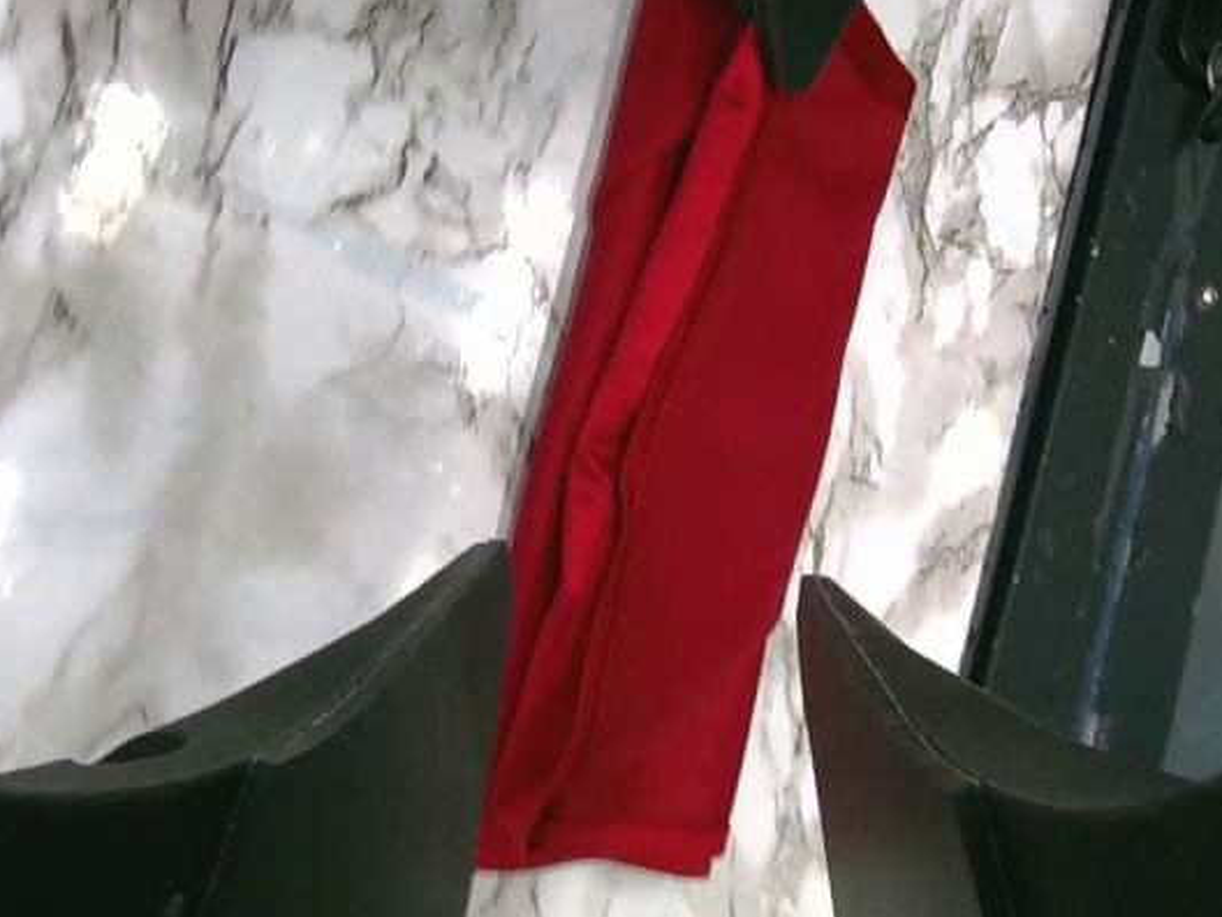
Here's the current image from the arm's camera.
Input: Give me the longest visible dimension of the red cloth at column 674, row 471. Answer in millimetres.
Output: 207 millimetres
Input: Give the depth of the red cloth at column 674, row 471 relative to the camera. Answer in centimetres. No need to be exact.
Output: 24 centimetres
